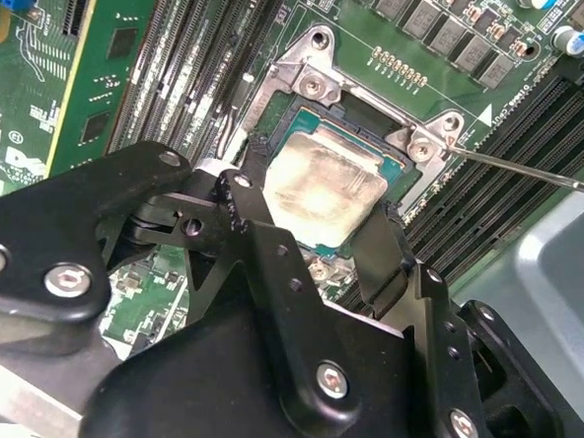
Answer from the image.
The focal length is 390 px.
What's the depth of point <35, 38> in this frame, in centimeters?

12.7

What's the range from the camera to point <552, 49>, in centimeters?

12.6

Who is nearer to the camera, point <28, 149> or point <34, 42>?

point <34, 42>

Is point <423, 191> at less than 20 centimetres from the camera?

yes

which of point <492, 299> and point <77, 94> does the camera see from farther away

point <492, 299>

